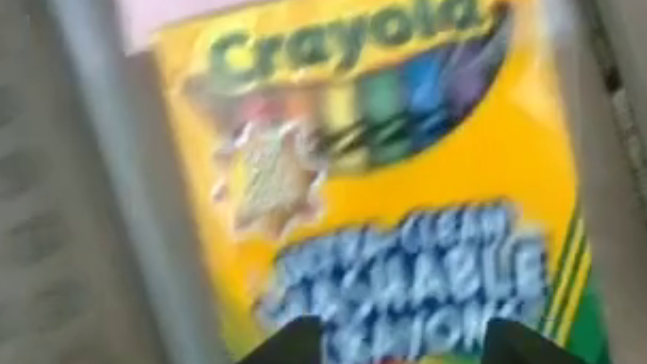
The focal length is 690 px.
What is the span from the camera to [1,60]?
0.590 ft

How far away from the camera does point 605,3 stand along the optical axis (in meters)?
0.16

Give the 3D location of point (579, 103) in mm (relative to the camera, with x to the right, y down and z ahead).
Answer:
(59, -18, 159)

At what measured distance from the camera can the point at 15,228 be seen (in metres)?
0.18

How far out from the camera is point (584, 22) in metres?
0.16

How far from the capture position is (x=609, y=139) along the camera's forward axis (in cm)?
15.7

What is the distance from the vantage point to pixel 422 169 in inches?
4.83

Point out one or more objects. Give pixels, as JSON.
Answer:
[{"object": "yellow-green crayon box", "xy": [369, 209]}]

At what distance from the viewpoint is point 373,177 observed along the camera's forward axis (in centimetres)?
12.3

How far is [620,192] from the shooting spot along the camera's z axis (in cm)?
15.6
